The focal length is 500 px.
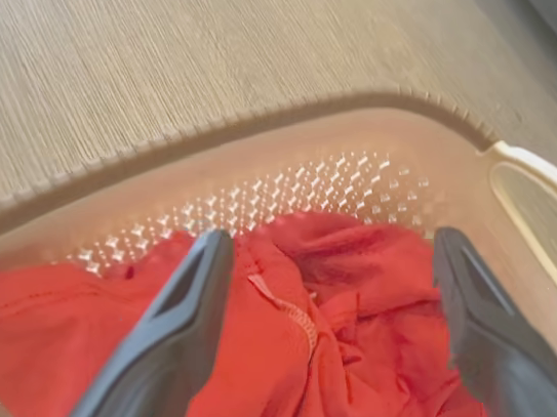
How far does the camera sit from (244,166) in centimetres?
25.1

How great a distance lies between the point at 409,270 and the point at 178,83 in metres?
0.241

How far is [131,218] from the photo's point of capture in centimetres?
23.9

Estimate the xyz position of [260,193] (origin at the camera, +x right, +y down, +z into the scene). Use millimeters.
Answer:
(-10, -9, 277)

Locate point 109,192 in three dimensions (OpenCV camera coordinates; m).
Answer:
(-0.068, -0.007, 0.215)

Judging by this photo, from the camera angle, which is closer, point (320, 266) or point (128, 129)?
point (320, 266)

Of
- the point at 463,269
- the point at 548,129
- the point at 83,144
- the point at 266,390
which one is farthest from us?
the point at 548,129

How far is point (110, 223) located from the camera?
0.760ft

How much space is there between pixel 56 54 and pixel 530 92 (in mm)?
423

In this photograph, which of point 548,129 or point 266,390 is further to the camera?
point 548,129

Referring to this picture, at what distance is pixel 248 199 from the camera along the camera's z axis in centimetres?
27.8

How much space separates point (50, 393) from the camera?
199 mm

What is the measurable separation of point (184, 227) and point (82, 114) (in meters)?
0.171

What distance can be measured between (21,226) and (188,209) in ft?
0.254

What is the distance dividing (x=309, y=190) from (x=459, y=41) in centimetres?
29.1

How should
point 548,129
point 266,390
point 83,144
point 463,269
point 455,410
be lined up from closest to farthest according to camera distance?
point 463,269 < point 266,390 < point 455,410 < point 83,144 < point 548,129

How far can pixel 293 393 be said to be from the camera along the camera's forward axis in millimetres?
235

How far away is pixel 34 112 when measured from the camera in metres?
0.385

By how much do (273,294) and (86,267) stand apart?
8.8 centimetres

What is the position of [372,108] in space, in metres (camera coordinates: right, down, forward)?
(0.047, -0.051, 0.247)

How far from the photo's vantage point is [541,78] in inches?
18.64

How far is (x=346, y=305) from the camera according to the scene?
28.7 centimetres
